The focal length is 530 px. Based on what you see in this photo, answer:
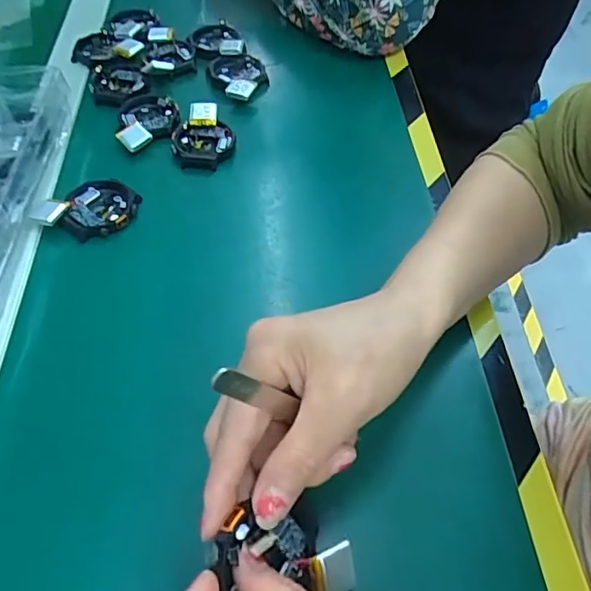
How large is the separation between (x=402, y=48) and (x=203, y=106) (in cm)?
21.4

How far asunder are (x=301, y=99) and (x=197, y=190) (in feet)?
0.45

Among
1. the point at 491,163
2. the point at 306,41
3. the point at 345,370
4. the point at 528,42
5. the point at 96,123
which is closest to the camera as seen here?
the point at 345,370

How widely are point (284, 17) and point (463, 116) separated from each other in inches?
10.12

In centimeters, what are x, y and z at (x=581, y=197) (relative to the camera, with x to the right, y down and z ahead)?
(17.3, -6.0, 32.0)

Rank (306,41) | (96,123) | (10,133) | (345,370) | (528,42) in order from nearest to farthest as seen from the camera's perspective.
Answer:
(345,370)
(10,133)
(96,123)
(306,41)
(528,42)

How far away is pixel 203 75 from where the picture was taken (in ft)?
1.61

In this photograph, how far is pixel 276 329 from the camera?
8.63 inches

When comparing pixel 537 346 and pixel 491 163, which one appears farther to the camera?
pixel 537 346

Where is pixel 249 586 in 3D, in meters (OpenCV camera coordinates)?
(-0.017, 0.105, 0.192)

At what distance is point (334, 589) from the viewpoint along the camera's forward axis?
0.22 metres

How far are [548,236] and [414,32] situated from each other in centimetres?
26.9

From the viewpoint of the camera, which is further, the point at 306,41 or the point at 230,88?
the point at 306,41

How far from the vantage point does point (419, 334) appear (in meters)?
0.23

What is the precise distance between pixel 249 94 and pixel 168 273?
0.622 feet

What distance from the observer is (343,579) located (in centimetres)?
22.5

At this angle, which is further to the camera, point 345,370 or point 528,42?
point 528,42

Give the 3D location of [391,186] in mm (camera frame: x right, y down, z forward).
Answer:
(76, -86, 417)

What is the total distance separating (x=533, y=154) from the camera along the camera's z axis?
0.34m

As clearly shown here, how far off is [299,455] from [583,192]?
24.0 cm

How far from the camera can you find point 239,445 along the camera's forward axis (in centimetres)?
20.7

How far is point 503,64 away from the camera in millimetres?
620

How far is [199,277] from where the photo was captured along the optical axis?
371 millimetres
